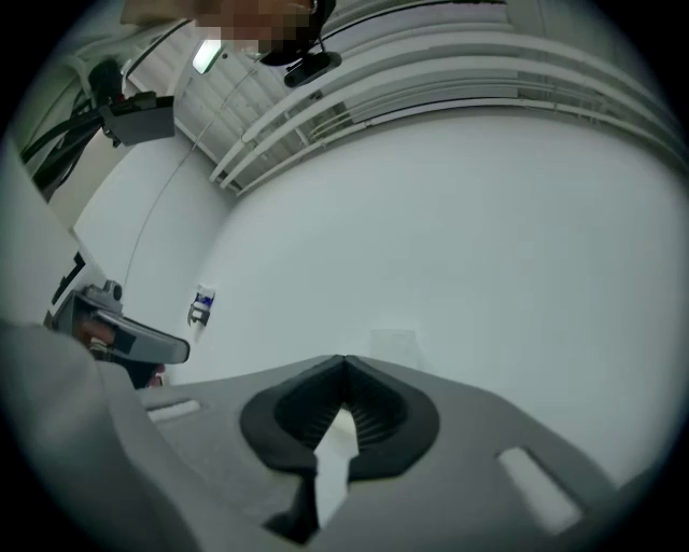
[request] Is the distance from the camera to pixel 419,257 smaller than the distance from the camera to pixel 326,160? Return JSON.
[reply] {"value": true}
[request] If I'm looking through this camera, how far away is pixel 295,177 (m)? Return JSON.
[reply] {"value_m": 1.237}
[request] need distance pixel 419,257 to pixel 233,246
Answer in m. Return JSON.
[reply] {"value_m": 1.359}
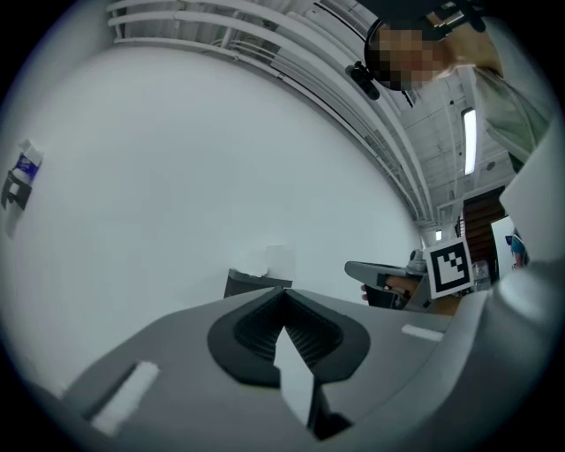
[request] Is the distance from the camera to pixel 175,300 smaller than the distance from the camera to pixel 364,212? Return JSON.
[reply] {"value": true}
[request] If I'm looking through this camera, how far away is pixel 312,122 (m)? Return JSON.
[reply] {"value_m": 0.918}
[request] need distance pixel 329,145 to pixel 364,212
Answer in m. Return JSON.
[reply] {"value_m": 0.589}
